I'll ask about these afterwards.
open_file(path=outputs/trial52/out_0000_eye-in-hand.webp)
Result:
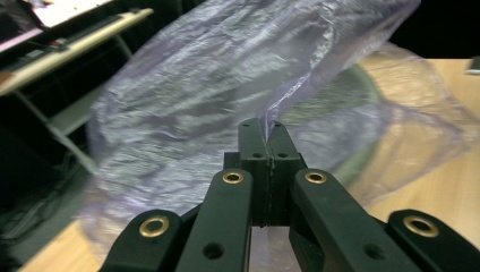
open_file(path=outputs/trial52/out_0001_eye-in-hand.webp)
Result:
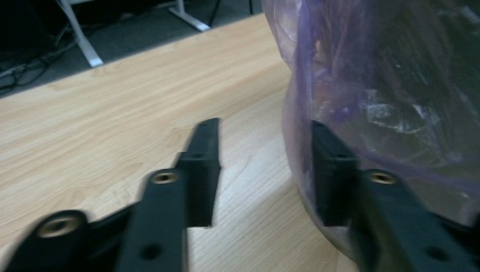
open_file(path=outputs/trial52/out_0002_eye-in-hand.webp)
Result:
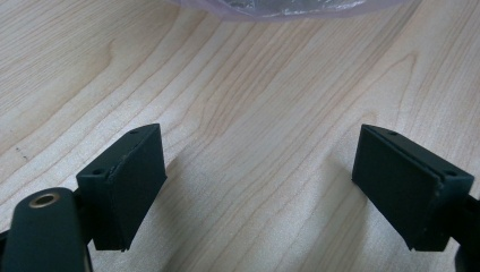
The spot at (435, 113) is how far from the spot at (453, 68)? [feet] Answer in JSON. {"result_ft": 0.1}
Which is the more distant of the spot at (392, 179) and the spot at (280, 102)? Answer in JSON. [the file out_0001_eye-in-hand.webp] {"result": "spot at (280, 102)"}
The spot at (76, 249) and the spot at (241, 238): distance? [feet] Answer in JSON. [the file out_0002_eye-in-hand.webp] {"result_ft": 0.2}
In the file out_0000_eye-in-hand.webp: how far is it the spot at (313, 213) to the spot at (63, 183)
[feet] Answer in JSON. {"result_ft": 6.8}
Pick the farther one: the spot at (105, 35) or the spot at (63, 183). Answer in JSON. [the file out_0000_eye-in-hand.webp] {"result": "spot at (63, 183)"}
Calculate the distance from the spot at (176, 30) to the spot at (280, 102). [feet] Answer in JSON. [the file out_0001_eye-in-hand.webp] {"result_ft": 5.6}
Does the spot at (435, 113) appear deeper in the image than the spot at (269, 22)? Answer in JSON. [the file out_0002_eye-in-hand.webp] {"result": false}
